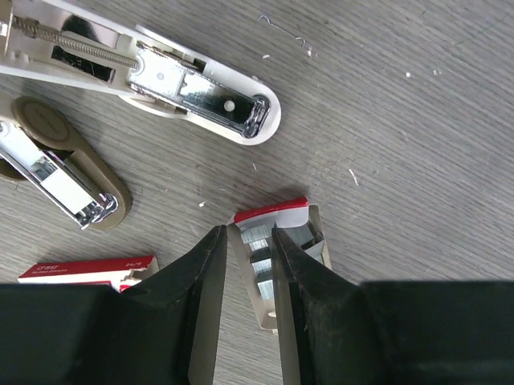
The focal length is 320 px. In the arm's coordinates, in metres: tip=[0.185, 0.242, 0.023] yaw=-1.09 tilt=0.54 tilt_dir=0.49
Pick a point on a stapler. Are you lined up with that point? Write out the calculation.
Stapler: at (56, 42)
Spot straight below the gripper: (248, 233)
Gap right in the picture ≈ -0.057 m
Gap up in the picture ≈ 0.079 m
Picture right, in the arm's axes = (cos(yaw), sin(yaw)) = (cos(-1.09), sin(-1.09)) = (0.462, -0.887)
Picture up, in the arm's axes = (-sin(yaw), cos(yaw)) = (0.887, 0.462)
Move = gap right × picture right + gap up × picture up = -0.057 × (0.462, -0.887) + 0.079 × (0.887, 0.462) = (0.044, 0.087) m
Goal = tip + move = (0.185, 0.242) + (0.044, 0.087) = (0.229, 0.329) m
Length of the move = √(0.044² + 0.087²) = 0.097 m
Lined up (within 0.02 m)? 0.097 ≥ 0.02, so no
